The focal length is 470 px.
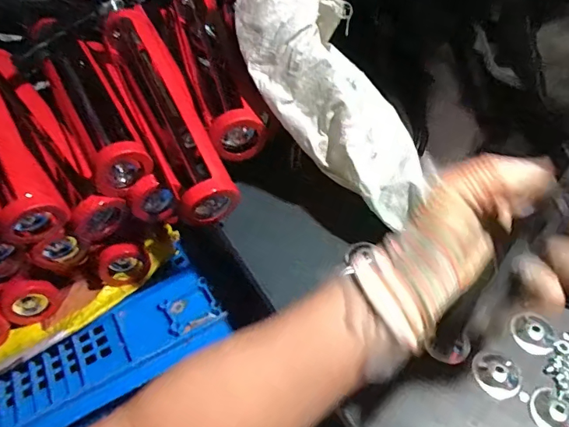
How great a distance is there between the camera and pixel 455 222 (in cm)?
26.9

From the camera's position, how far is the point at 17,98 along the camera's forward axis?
1.645ft

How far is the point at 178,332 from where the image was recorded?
46.6 centimetres

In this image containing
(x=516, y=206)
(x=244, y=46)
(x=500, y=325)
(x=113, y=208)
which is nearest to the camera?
(x=516, y=206)

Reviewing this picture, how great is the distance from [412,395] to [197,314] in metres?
0.229

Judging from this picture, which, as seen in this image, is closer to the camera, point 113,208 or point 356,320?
point 356,320

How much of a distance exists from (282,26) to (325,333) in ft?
0.829

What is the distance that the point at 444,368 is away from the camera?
35.6 cm

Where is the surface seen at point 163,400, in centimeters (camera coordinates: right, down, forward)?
(-7.5, 11.6, 29.4)

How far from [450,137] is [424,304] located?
0.249 meters

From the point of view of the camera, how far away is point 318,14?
15.73 inches

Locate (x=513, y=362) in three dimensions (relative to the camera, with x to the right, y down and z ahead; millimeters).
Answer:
(168, 110, 354)

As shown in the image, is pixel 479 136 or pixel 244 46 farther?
pixel 479 136

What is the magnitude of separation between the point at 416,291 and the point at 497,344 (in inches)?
5.28

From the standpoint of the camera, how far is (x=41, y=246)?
1.440 ft

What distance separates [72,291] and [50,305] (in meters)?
0.027

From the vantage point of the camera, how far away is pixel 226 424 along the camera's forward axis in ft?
0.925

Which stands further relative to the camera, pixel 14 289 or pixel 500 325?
pixel 14 289

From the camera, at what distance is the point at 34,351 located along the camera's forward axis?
0.473 metres

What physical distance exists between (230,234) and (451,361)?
0.221 m

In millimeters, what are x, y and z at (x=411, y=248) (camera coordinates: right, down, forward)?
(74, 21, 278)

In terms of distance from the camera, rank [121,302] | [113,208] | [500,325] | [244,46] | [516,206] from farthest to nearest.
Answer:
[121,302], [113,208], [244,46], [500,325], [516,206]

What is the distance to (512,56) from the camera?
1.465 feet
